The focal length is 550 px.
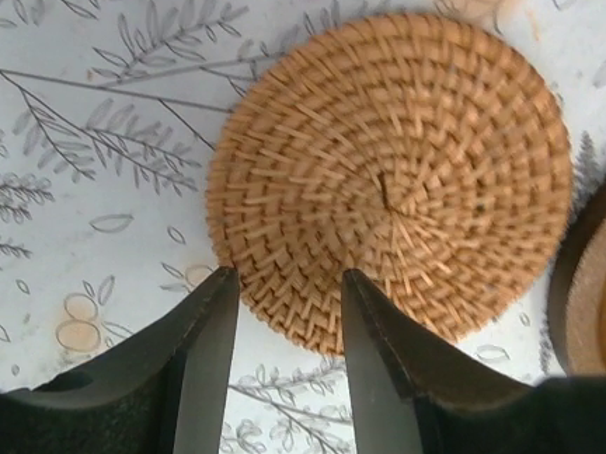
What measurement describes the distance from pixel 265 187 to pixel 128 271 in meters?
0.048

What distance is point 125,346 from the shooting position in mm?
92

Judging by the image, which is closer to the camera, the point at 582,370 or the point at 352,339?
the point at 352,339

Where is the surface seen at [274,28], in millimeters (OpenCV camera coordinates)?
(-7, -49, 134)

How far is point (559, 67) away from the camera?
5.55 inches

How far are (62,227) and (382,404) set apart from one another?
10.8 cm

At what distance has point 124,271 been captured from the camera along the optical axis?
156 millimetres

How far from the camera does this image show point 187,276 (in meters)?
0.158

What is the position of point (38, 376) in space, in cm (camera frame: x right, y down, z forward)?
(-8.2, 4.6, 16.8)

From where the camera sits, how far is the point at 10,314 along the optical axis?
160 millimetres

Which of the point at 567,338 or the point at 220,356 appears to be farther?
the point at 567,338

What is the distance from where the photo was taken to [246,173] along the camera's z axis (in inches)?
5.59

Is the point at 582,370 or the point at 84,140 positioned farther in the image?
the point at 582,370

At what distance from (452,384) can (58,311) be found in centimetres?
12.7

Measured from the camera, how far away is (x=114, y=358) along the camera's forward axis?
0.086 m

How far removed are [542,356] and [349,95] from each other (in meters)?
0.106

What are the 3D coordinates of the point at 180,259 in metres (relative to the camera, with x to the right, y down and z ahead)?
(-0.035, 0.009, 0.156)

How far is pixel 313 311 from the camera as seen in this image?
159 millimetres

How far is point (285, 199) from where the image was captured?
14.5cm

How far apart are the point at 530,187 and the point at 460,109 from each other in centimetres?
3.1
